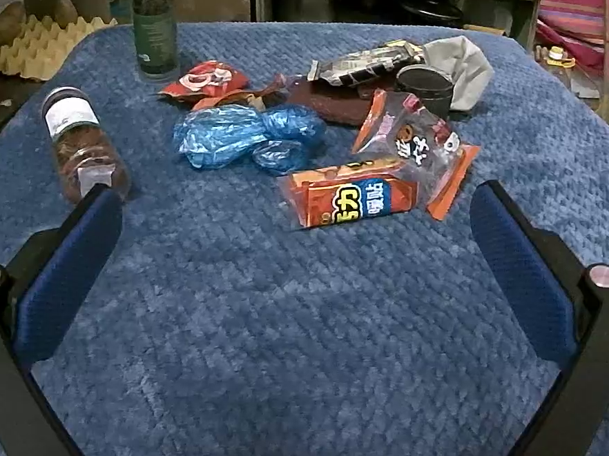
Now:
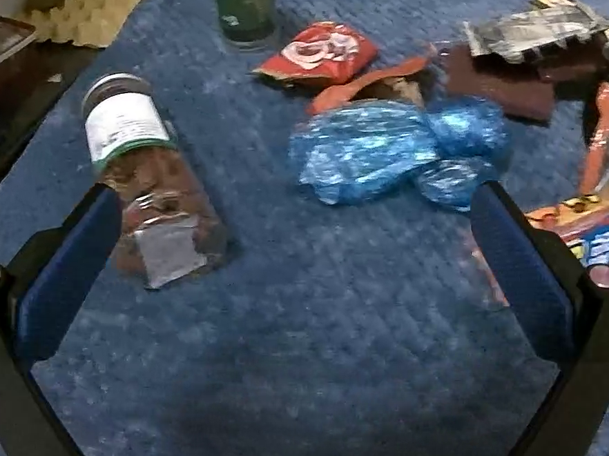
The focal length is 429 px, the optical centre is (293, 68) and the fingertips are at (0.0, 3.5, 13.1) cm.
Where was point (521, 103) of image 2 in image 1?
[341, 113]
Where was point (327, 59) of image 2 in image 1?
[209, 85]
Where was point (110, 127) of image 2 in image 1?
[63, 114]
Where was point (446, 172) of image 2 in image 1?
[271, 148]
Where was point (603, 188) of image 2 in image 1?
[371, 154]
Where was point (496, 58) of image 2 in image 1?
[323, 82]
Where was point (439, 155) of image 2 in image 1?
[267, 138]
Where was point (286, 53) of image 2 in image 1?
[181, 81]
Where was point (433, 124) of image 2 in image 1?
[265, 119]
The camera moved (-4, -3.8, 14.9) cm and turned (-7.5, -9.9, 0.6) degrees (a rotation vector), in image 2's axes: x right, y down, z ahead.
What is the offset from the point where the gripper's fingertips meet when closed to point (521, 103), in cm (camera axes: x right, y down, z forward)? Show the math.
Same point in image 1: (341, 113)
Lens distortion: too large to triangulate
Depth by eye ~ 27.7 cm
Right of the camera ~ 16.5 cm
Down from the camera ~ 2.5 cm
From the fingertips = (right, down, depth) - fingertips = (16.5, 2.5, 27.7) - (0.0, 3.5, 13.1) = (16.5, -1.0, 14.6) cm
Is that point where the fingertips would close? no
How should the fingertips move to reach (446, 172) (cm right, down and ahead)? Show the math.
Same point in image 1: (271, 148)
Lens distortion: too large to triangulate
Depth by eye ~ 22.3 cm
Right of the camera ~ 8.5 cm
Down from the camera ~ 5.8 cm
From the fingertips = (right, down, depth) - fingertips = (8.5, 5.8, 22.3) - (0.0, 3.5, 13.1) = (8.5, 2.3, 9.2) cm
Is that point where the fingertips would close? no
